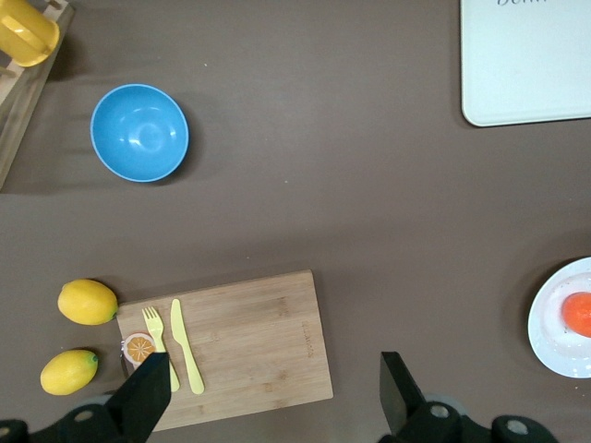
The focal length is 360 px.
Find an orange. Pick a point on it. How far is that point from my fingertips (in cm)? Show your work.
Where the fingertips would meet: pixel (275, 360), depth: about 16.4 cm
Orange: pixel (577, 304), depth: about 61.2 cm
Forward = object depth - fingertip depth = 61.2 - 16.4 = 44.8 cm
Right of the fingertips: about 49.2 cm
Down from the fingertips: about 7.4 cm
Distance = sqrt(forward^2 + right^2 + down^2) = sqrt(44.8^2 + 49.2^2 + 7.4^2) = 67.0 cm
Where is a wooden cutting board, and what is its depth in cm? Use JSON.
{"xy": [255, 329], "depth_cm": 59.8}
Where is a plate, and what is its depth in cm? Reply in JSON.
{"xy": [563, 350], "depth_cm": 64.4}
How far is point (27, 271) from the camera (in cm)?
57.8
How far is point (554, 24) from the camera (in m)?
0.556
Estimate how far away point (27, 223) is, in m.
0.566
